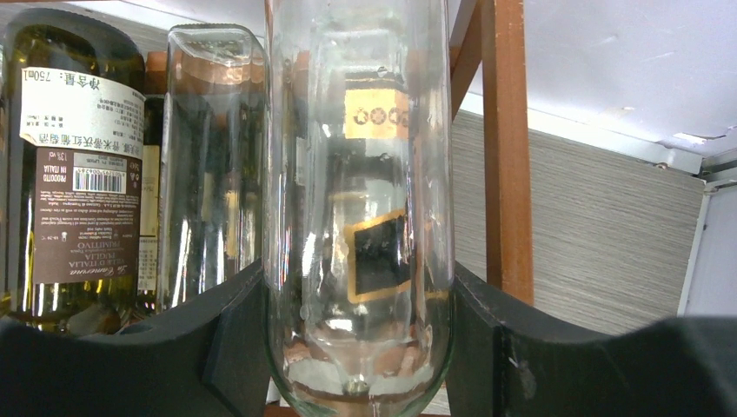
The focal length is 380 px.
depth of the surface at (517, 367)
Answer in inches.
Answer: approximately 2.5 in
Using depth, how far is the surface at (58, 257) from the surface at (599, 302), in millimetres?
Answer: approximately 441 mm
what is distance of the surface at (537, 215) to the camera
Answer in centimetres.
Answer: approximately 38.3 cm
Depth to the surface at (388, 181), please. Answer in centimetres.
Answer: approximately 10.3 cm
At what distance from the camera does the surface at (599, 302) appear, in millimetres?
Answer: approximately 368 mm
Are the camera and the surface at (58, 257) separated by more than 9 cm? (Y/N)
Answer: Y
